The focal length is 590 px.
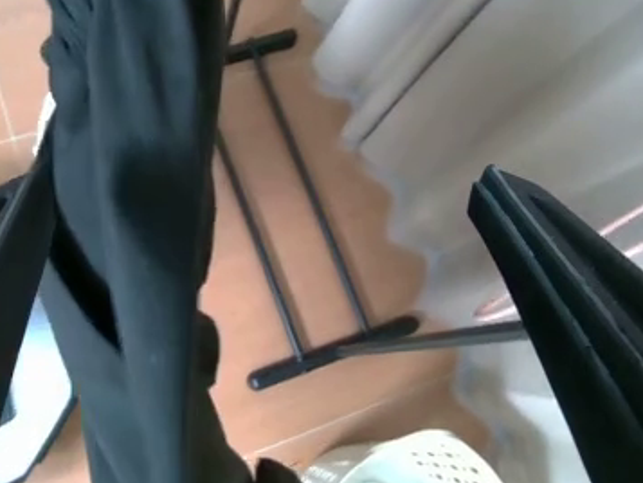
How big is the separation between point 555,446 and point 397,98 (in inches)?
30.29

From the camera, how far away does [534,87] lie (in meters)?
1.01

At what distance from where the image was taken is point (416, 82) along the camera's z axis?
46.03 inches

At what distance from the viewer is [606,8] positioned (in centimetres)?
83.6

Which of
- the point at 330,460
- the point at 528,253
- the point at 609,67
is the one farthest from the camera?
the point at 330,460

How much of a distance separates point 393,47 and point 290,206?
428 mm

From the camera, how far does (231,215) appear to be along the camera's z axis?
1.35m

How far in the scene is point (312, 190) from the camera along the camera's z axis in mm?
1426

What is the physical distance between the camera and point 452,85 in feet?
3.67

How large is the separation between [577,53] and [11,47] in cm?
120.7

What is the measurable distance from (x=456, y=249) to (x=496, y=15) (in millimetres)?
573

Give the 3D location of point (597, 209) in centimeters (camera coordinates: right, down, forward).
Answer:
(41.0, -4.9, 95.1)

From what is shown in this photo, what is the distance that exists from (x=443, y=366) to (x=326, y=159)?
1.862 ft

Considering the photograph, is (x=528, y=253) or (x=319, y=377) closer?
(x=528, y=253)

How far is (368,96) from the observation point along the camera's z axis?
4.436ft

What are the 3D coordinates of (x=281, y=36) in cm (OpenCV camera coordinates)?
(-10.5, -52.9, 147.7)

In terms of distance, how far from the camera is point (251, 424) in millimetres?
1276

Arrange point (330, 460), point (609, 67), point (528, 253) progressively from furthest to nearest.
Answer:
point (330, 460) > point (609, 67) > point (528, 253)

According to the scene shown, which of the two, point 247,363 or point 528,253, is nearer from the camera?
point 528,253

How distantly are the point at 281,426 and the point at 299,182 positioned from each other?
568 mm

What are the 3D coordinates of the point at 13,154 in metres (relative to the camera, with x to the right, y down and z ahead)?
(-0.719, -0.202, 1.241)

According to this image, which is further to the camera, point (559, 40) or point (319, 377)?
point (319, 377)

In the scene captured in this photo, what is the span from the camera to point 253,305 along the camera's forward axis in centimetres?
132.9
